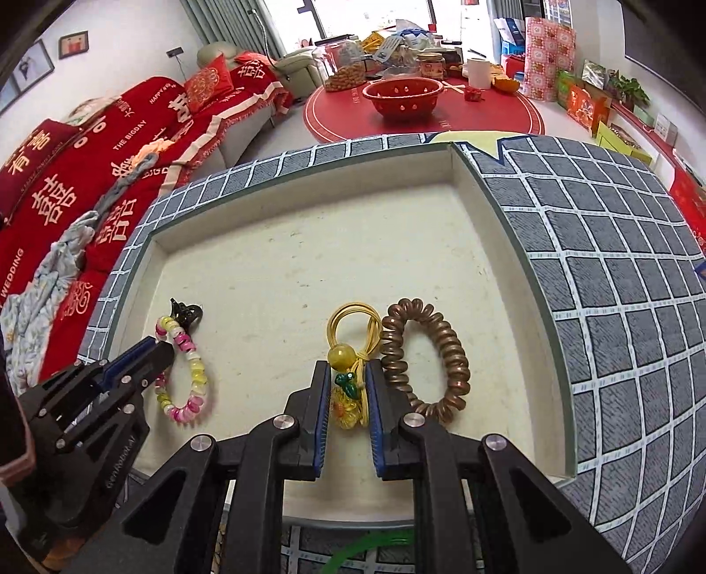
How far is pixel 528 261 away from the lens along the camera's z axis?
0.339 ft

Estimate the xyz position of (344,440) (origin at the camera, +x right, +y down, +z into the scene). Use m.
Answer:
(-0.001, 0.066, 0.118)

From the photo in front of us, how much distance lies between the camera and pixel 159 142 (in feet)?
3.095

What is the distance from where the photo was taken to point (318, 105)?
26.80 inches

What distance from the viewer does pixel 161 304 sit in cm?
20.5

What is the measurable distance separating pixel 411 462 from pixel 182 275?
0.769ft

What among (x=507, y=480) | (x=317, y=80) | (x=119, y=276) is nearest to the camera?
(x=507, y=480)

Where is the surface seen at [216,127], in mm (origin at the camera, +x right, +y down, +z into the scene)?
(-637, -863, 1031)

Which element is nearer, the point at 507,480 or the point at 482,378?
the point at 507,480

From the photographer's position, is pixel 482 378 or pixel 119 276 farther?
pixel 119 276

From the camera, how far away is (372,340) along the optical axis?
134 millimetres

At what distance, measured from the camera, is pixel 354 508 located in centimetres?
9.9

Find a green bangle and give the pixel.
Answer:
(365, 545)

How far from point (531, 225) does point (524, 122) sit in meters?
0.517

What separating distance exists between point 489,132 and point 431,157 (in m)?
0.128

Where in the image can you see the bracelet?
[194,367]

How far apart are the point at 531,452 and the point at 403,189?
19.0 cm

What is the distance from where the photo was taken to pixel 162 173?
0.797 metres

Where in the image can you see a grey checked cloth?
(618, 247)

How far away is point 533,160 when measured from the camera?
0.183 m

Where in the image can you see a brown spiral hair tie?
[441, 349]
